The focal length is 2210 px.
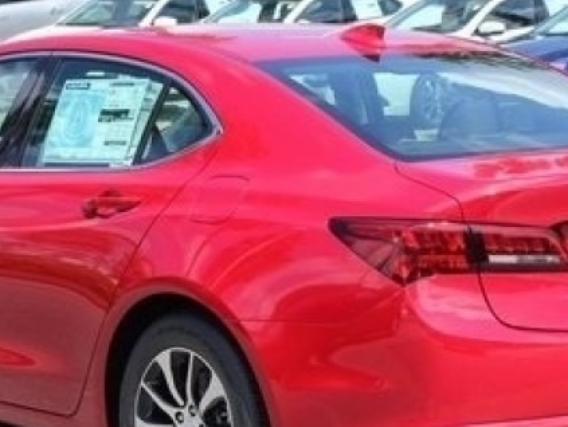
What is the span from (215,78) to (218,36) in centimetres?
46

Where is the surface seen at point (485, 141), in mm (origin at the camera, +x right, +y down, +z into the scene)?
(600, -213, 6618)

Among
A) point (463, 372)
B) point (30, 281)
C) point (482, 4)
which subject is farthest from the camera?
point (482, 4)

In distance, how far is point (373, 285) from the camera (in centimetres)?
599

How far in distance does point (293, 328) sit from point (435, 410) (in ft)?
1.54

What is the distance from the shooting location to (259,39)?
23.6 feet

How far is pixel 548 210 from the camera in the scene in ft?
19.9

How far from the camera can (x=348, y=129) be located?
647 centimetres

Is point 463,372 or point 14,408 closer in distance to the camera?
point 463,372

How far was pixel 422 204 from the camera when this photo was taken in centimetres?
600

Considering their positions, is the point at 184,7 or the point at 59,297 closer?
the point at 59,297

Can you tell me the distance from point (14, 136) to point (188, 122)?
0.83 m

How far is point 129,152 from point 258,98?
1.69 ft

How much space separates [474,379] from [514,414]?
0.53 feet

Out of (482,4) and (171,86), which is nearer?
(171,86)

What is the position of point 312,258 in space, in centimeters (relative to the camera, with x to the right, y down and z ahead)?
(8, 12, 612)

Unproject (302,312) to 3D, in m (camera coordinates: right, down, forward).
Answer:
(0.05, 0.27, 6.10)

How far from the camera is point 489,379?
594 centimetres

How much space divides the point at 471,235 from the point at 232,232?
0.75 metres

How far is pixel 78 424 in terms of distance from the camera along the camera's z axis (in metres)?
6.93

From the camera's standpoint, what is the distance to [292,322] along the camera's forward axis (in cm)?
612

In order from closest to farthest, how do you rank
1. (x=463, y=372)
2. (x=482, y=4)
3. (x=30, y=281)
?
(x=463, y=372), (x=30, y=281), (x=482, y=4)

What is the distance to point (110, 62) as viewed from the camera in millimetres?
7168
